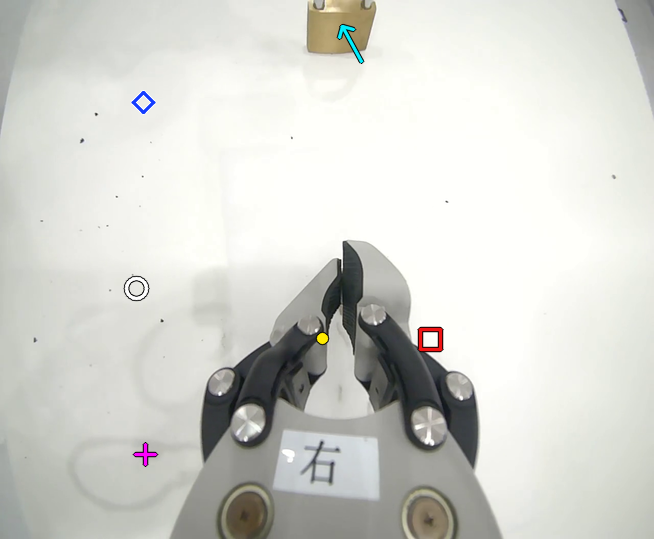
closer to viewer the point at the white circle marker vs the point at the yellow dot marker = the point at the yellow dot marker
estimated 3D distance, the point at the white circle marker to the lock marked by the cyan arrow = 22.0 cm
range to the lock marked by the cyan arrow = 15.7 cm
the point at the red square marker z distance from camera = 16.6 cm
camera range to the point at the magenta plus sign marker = 14.1 cm
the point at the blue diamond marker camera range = 15.8 cm
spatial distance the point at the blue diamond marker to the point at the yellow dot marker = 20.4 cm
